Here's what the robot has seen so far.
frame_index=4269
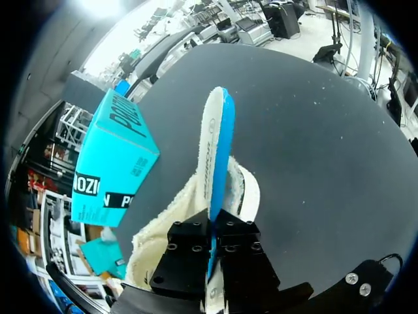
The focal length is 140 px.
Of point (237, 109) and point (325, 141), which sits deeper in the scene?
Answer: point (237, 109)
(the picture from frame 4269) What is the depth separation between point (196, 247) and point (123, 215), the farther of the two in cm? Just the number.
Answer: 23.0
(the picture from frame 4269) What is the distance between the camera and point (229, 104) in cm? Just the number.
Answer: 8.5
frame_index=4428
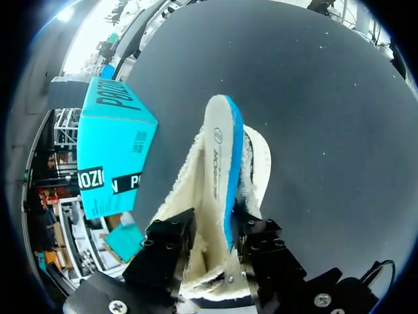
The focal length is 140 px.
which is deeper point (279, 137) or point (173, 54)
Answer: point (173, 54)
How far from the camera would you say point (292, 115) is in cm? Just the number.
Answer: 12.5
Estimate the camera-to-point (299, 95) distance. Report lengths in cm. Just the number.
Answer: 11.7
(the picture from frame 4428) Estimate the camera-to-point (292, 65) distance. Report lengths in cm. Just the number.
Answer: 11.7
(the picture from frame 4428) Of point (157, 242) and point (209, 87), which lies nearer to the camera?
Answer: point (157, 242)
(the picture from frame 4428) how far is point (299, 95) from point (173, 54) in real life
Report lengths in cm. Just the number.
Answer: 28.1
